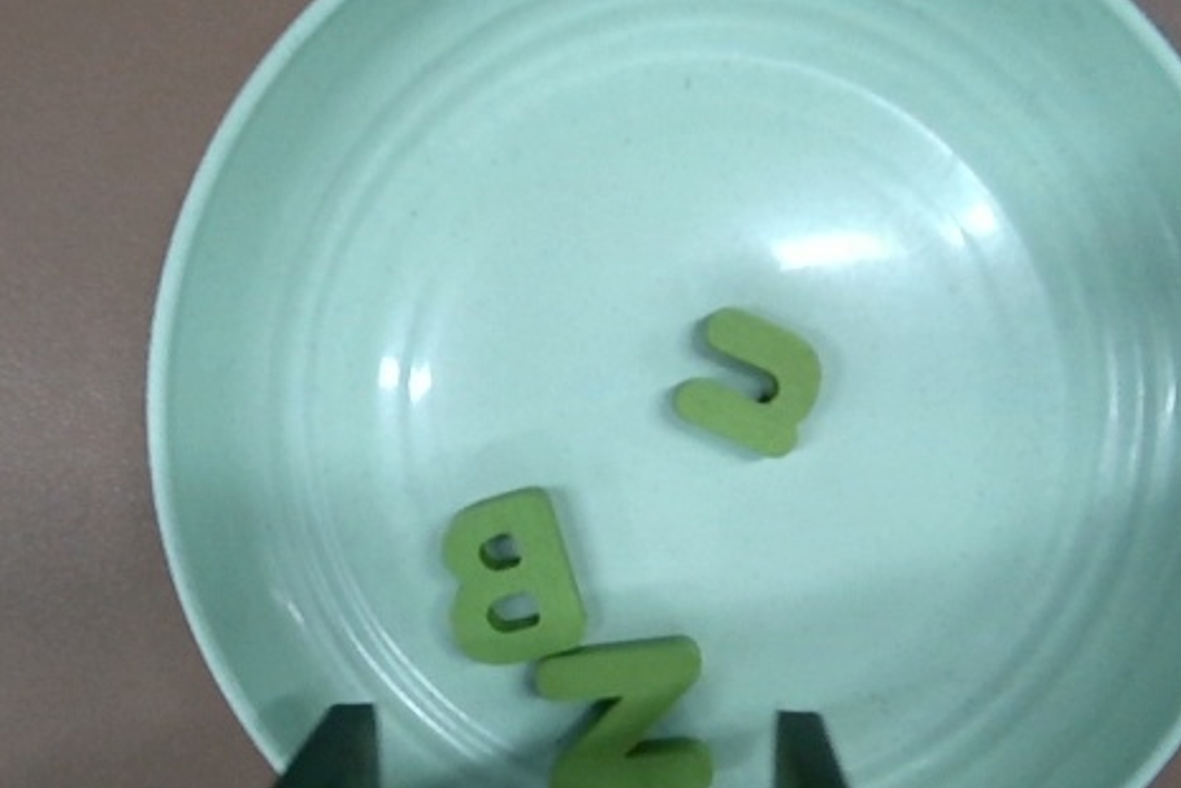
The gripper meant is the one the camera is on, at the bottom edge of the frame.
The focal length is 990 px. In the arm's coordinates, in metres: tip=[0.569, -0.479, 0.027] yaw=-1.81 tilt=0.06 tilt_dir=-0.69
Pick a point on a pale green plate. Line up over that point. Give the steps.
Pale green plate: pixel (262, 221)
Spot straight below the gripper: (579, 734)
Gap right in the image ~ -0.053 m
Gap up in the image ~ 0.096 m
Image right, in the arm's axes = (cos(yaw), sin(yaw)) = (cos(-1.81), sin(-1.81)) = (-0.237, -0.972)
Image up, in the arm's axes = (-sin(yaw), cos(yaw)) = (0.972, -0.237)
Move = gap right * image right + gap up * image up = -0.053 * (-0.237, -0.972) + 0.096 * (0.972, -0.237) = (0.106, 0.029) m
New position = tip + move = (0.569, -0.479) + (0.106, 0.029) = (0.675, -0.450) m
Distance to move = sqrt(0.106**2 + 0.029**2) = 0.110 m
Lined up already (within 0.02 m)? 0.110 >= 0.02, so no
